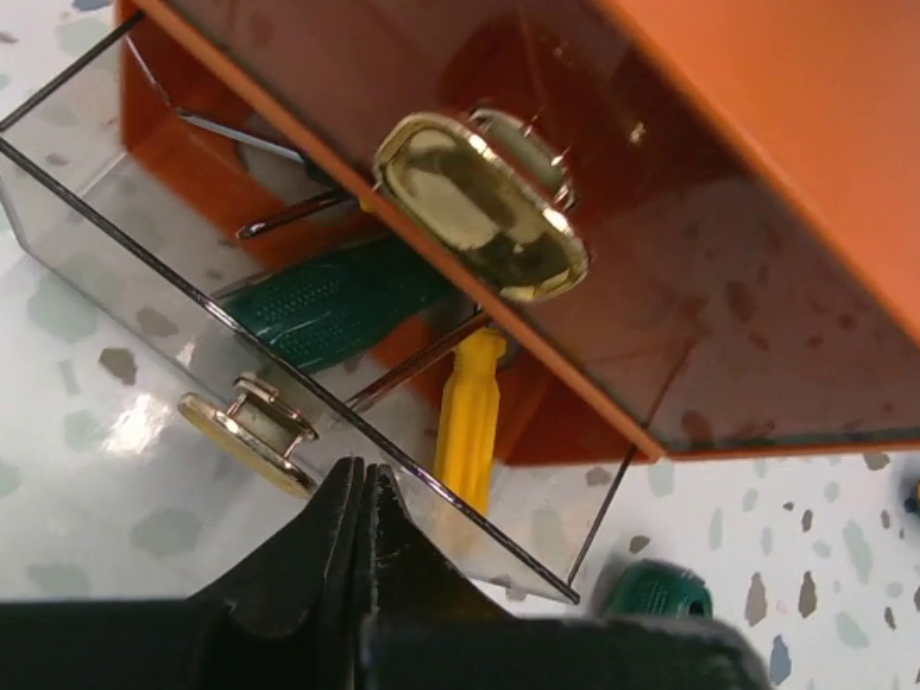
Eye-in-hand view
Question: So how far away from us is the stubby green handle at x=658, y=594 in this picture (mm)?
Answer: about 215 mm

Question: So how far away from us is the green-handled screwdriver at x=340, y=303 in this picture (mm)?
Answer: about 189 mm

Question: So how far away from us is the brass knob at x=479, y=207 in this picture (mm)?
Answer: about 106 mm

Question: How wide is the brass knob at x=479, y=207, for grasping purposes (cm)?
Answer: about 2.4 cm

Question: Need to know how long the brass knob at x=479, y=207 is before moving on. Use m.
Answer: about 0.037 m

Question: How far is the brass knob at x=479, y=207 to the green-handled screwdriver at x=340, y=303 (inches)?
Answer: about 3.5 in

